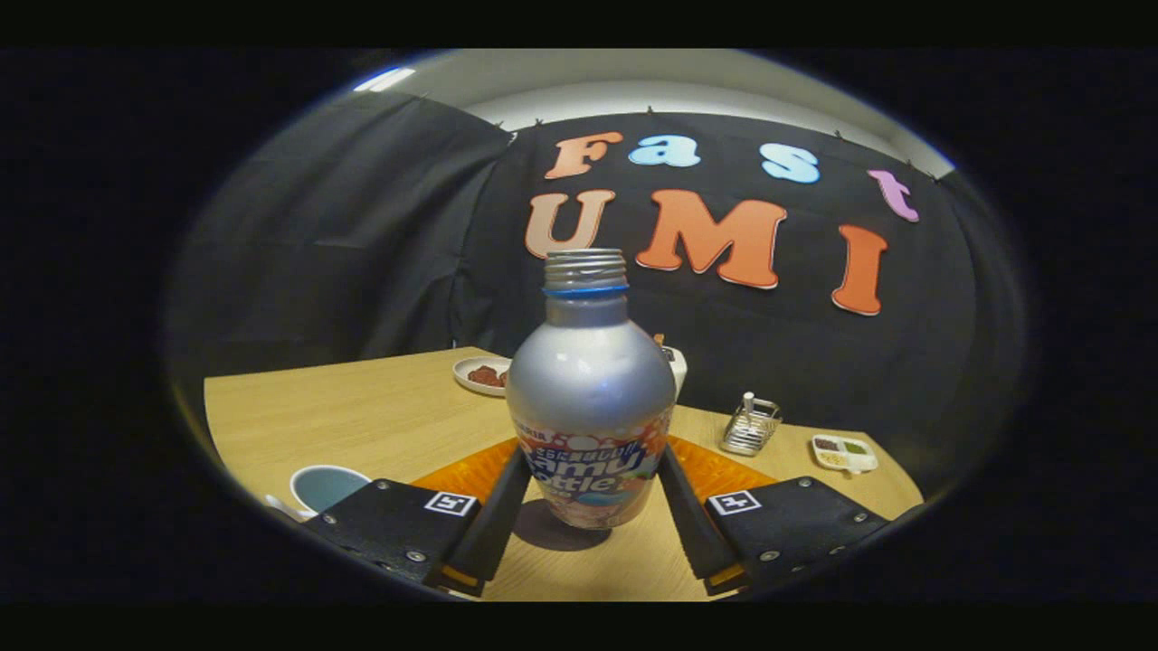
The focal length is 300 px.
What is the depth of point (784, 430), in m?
0.534
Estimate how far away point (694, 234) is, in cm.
68.8
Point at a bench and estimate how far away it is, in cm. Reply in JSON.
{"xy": [362, 407], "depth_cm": 36.3}
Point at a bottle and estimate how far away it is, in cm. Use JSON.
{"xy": [590, 398], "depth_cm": 9.3}
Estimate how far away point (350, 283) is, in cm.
65.3
